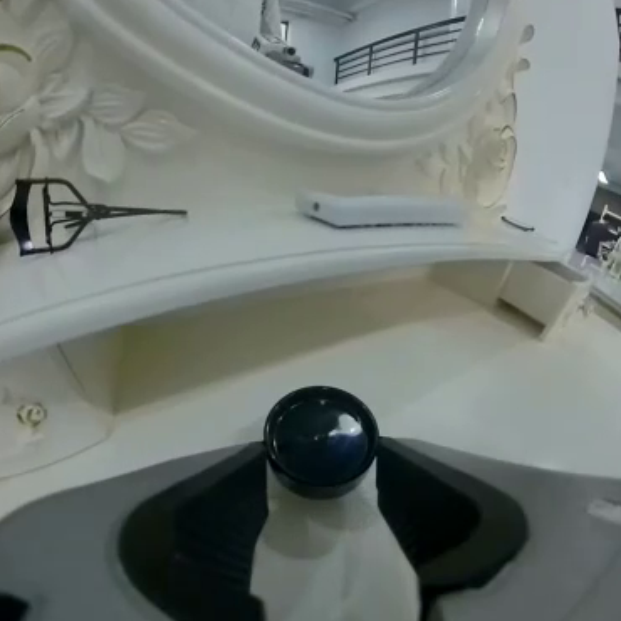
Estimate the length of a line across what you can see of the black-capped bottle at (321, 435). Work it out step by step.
Real size ≈ 3.6 cm
Opposite edges: (321, 386), (321, 497)
Size in pixels = 497 − 386 = 111 px
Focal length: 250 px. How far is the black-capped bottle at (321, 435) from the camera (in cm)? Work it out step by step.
Depth = focal length × real size ÷ size in pixels = 250 × 3.6 ÷ 111 = 8.1 cm
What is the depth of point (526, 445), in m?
0.133
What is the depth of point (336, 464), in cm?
7.2
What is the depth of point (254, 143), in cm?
16.0
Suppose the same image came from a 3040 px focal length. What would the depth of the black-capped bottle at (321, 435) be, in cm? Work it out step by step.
Depth = focal length × real size ÷ size in pixels = 3040 × 3.6 ÷ 111 = 98.6 cm
